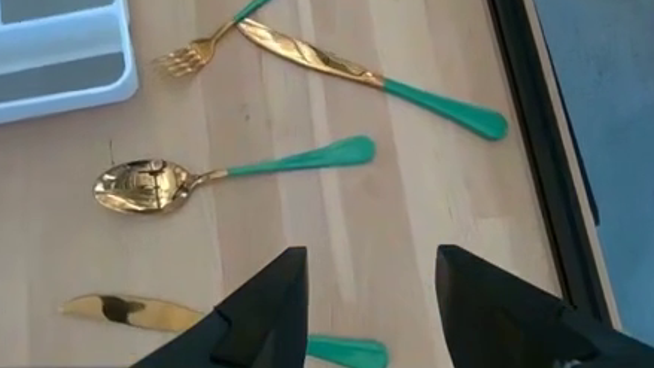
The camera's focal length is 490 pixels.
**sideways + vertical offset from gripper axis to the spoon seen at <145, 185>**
left: 14.3 centimeters; down: 6.4 centimeters

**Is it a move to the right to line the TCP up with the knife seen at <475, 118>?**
yes

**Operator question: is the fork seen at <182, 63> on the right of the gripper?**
no

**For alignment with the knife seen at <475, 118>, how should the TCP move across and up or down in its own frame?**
right: 10.3 centimeters; down: 2.4 centimeters

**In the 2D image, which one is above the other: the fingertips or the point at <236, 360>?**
the fingertips

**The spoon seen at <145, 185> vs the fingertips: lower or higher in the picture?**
higher

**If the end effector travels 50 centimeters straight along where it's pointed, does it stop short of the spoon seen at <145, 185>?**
no

